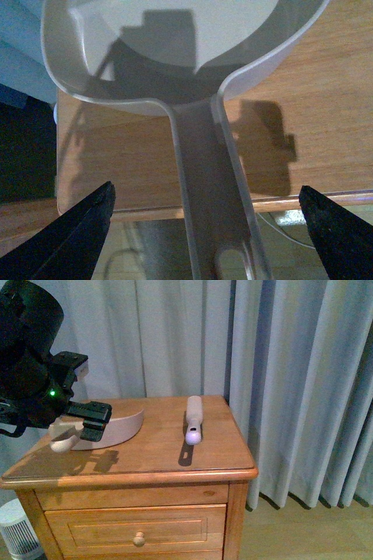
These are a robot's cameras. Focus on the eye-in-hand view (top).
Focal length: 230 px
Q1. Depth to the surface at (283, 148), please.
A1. 17.5 cm.

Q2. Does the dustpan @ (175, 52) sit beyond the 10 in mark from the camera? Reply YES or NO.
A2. NO.

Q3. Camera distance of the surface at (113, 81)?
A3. 21.5 cm.

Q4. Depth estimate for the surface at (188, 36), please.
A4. 20.7 cm.

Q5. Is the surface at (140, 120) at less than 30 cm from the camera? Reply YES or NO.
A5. YES.

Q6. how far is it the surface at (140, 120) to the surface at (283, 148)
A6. 12.0 cm.

